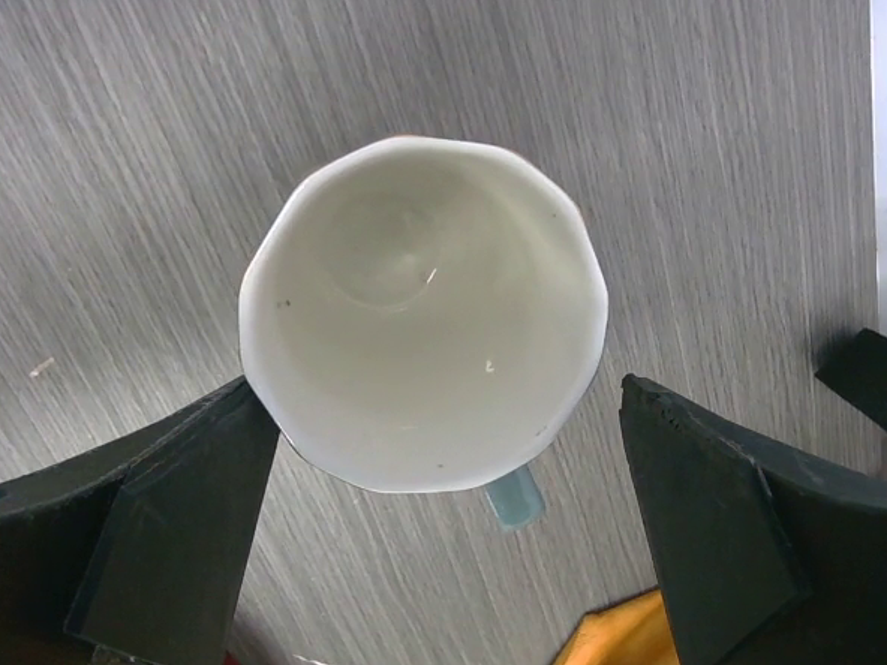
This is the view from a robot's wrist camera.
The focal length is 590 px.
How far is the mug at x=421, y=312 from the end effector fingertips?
That's about 60 millimetres.
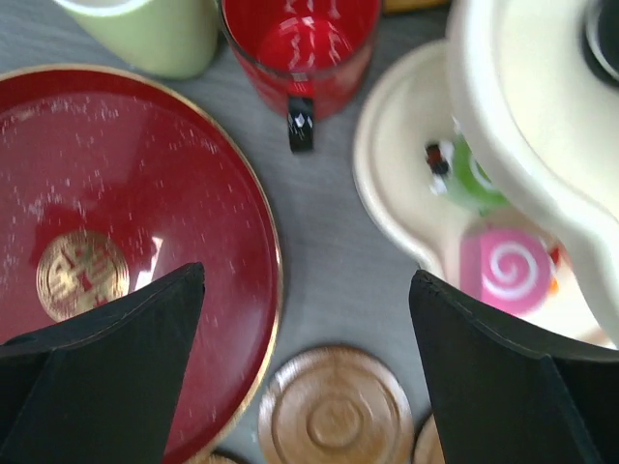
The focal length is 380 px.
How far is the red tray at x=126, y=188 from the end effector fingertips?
That's about 194 millimetres.
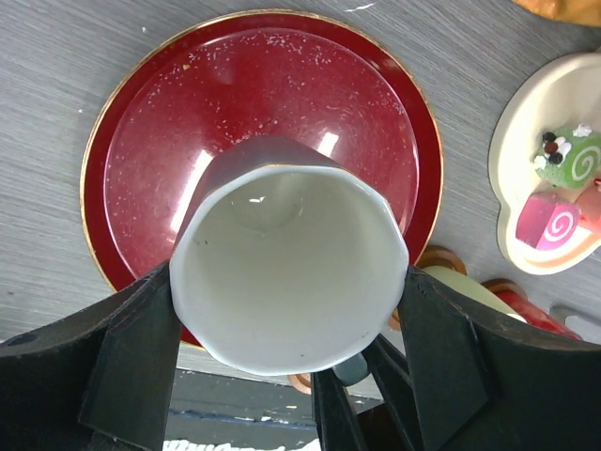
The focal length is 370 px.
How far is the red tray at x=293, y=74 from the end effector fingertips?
That's about 193 millimetres.
